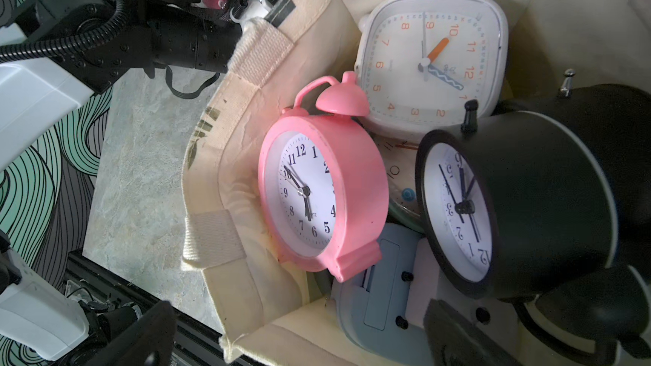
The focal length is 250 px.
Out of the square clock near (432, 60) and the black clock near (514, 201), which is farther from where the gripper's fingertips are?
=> The square clock.
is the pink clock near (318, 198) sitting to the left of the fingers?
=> No.
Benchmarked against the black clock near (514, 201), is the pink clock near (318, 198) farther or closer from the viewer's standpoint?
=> Farther.
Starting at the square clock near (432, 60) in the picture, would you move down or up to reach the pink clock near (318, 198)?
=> Down.
